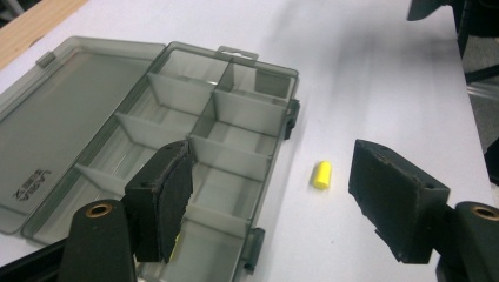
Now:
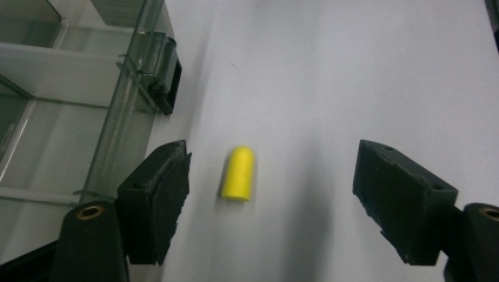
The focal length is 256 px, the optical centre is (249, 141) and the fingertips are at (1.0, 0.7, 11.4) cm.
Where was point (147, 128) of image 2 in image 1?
[277, 145]
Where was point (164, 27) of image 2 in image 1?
[296, 97]
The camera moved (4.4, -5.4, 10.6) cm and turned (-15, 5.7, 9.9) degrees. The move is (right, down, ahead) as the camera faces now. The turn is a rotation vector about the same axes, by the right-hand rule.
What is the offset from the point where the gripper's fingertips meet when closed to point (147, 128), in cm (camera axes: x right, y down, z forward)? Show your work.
Match in image 1: (277, 145)
Lens distortion: small
Corrected for the turn = (277, 145) rotated by (15, -5.7, -9.9) degrees = (246, 74)
Parallax in x = 246 - 147 = 99 px
Pixels from centre = 246 - 249 = -3 px
Depth = (focal length * move right - pixels from centre * move ahead) / parallax = (256 * 4.4 - (-3) * 10.6) / 99 = (1126.4 - (-31.8)) / 99 = 1158.2 / 99 = 11.7 cm
Right of the camera = (x - centre x) * depth / focal length = (147 - 249) * 11.7 / 256 = -4.7 cm
Down from the camera = (y - centre y) * depth / focal length = (128 - 141) * 11.7 / 256 = -0.6 cm
Offset = (right, down, depth) - fingertips = (-4.7, -0.6, 11.7) - (1.0, 0.7, 11.4) = (-5.7, -1.3, 0.3) cm
Between the fingers? no
